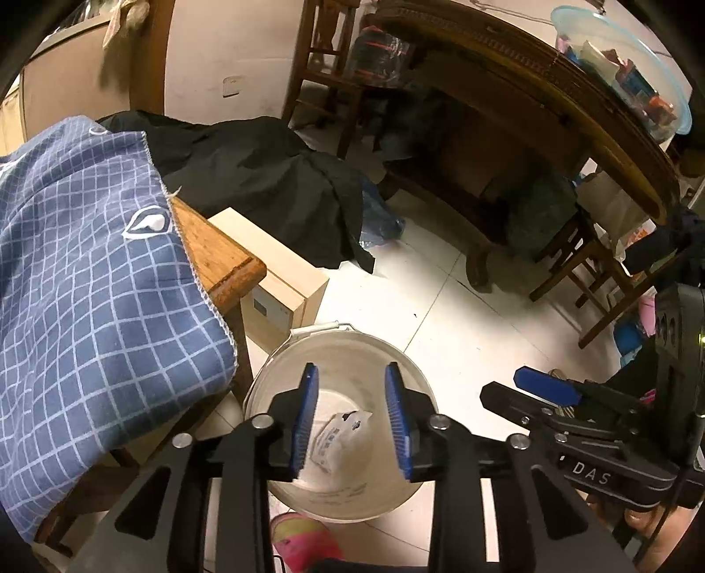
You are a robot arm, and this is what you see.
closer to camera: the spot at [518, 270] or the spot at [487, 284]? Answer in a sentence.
Between the spot at [487, 284] and the spot at [518, 270], the nearer to the camera turns out to be the spot at [487, 284].
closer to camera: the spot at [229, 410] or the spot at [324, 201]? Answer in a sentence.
Between the spot at [324, 201] and the spot at [229, 410], the nearer to the camera turns out to be the spot at [229, 410].
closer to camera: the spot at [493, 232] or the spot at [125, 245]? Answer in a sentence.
Between the spot at [125, 245] and the spot at [493, 232], the nearer to the camera turns out to be the spot at [125, 245].
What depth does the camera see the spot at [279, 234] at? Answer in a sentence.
The range from the camera to the spot at [279, 234] is 63.8 cm.
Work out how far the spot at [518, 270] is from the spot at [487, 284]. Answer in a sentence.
The spot at [487, 284] lies at a distance from the spot at [518, 270] of about 30.9 cm.
